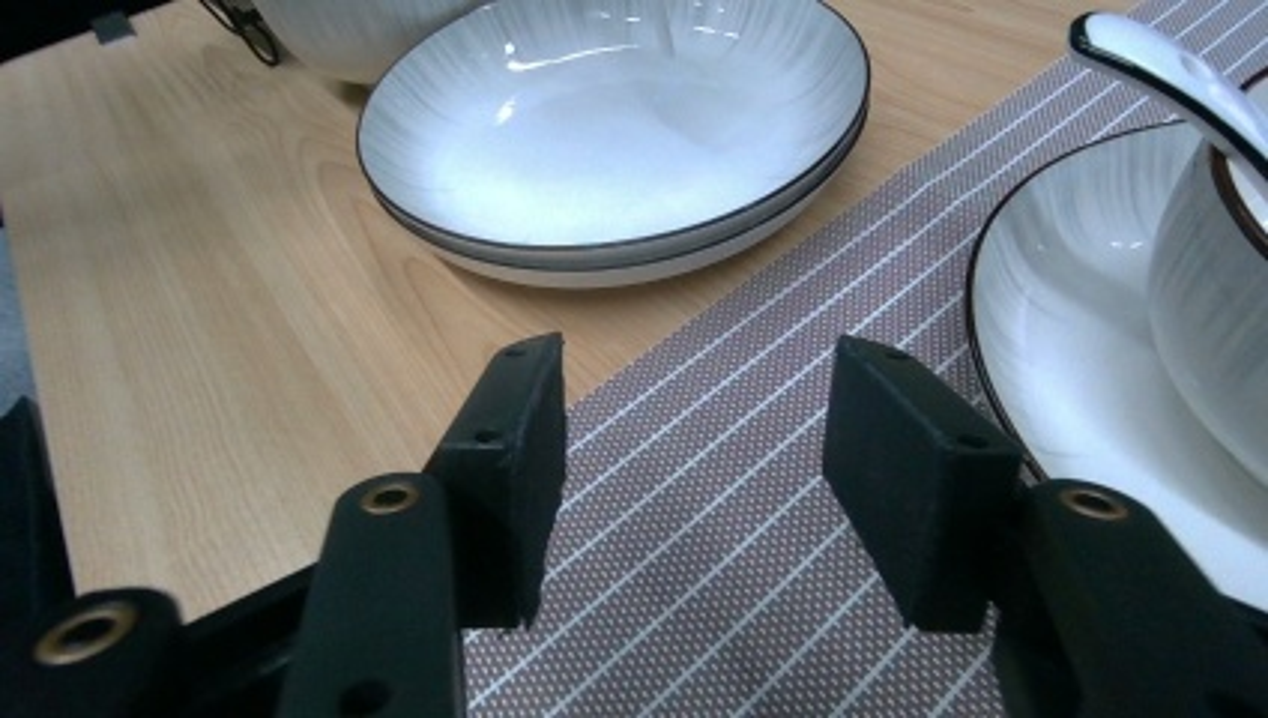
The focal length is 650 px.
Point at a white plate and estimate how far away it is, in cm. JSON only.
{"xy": [593, 133], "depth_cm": 26.0}
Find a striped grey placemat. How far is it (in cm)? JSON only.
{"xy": [719, 614], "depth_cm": 14.8}
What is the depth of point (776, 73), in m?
0.255
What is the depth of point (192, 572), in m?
0.171
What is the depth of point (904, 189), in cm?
23.2
